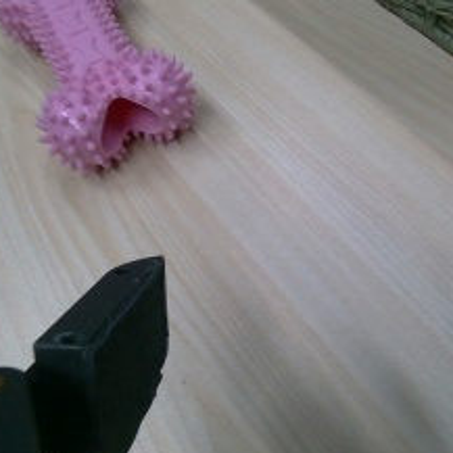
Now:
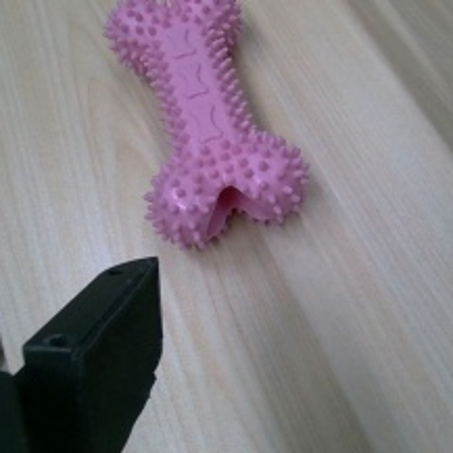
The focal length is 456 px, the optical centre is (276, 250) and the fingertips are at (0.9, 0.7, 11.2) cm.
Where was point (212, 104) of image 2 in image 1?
[93, 35]
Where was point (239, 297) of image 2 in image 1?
[146, 209]
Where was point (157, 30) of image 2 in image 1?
out of view
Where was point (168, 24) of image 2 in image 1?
out of view
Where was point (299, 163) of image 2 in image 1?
[180, 69]
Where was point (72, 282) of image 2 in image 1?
out of view
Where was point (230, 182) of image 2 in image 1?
[117, 93]
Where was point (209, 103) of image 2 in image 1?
[90, 35]
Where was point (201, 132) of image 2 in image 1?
[84, 58]
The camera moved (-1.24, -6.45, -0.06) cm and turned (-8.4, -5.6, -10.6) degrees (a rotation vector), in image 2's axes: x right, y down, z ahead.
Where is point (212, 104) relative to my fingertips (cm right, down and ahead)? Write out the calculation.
Match in image 1: (93, 35)
Lens distortion: small
With the camera's turn undone = (93, 35) rotated by (8.4, 5.6, 10.6) degrees = (180, -74)
Shift in y = -74 - 104 = -178 px
Pixels from centre = -74 - 250 = -324 px
Depth = (focal length * move down - pixels from centre * move ahead) / shift = (456 * (-6.45) - (-324) * (-0.06)) / (-178) = (-2941.2 - 19.44) / (-178) = -2960.64 / (-178) = 16.6 cm
Right of the camera = (x - centre x) * depth / focal length = (212 - 276) * 16.6 / 456 = -2.3 cm
Down from the camera = (y - centre y) * depth / focal length = (104 - 250) * 16.6 / 456 = -5.3 cm
Offset = (right, down, depth) - fingertips = (-2.3, -5.3, 16.6) - (0.9, 0.7, 11.2) = (-3.2, -6.0, 5.4) cm
Between the fingers? no
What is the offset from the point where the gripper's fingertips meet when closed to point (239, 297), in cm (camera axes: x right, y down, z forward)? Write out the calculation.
Match in image 1: (146, 209)
Lens distortion: small
With the camera's turn undone = (146, 209) rotated by (8.4, 5.6, 10.6) degrees = (206, 123)
Shift in y = 123 - 297 = -174 px
Pixels from centre = 123 - 250 = -127 px
Depth = (focal length * move down - pixels from centre * move ahead) / shift = (456 * (-6.45) - (-127) * (-0.06)) / (-174) = (-2941.2 - 7.62) / (-174) = -2948.82 / (-174) = 16.9 cm
Right of the camera = (x - centre x) * depth / focal length = (239 - 276) * 16.9 / 456 = -1.4 cm
Down from the camera = (y - centre y) * depth / focal length = (297 - 250) * 16.9 / 456 = 1.7 cm
Offset = (right, down, depth) - fingertips = (-1.4, 1.7, 16.9) - (0.9, 0.7, 11.2) = (-2.3, 1.0, 5.7) cm
Between the fingers? no
